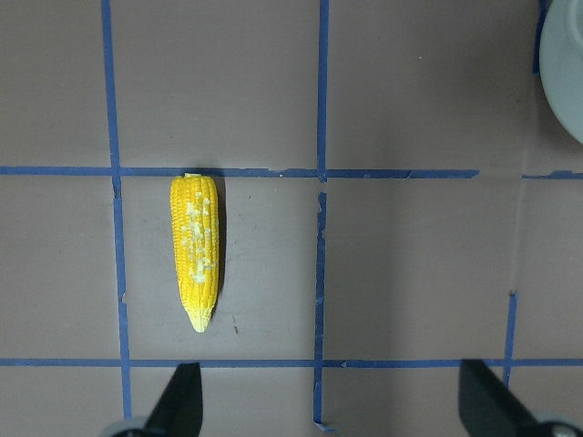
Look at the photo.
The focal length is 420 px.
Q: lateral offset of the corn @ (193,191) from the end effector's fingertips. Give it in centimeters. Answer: left by 12.1 centimeters
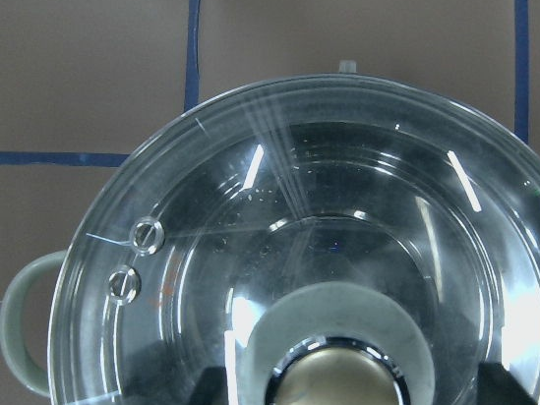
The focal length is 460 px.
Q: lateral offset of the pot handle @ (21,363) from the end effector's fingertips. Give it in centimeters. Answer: left by 14.8 centimeters
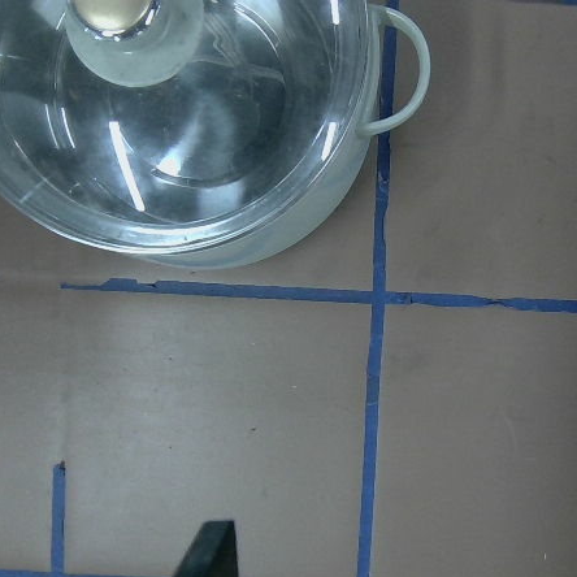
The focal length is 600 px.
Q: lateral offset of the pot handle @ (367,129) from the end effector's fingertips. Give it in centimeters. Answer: left by 1.5 centimeters
